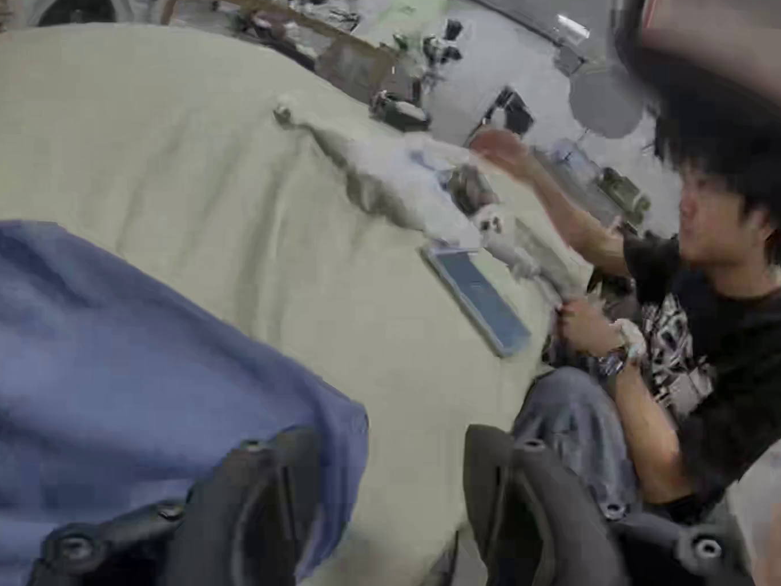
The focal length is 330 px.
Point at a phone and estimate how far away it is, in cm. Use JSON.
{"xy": [498, 325], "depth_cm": 33.9}
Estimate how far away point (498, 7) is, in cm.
598.8
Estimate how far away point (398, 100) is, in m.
3.578
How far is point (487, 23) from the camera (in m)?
5.775
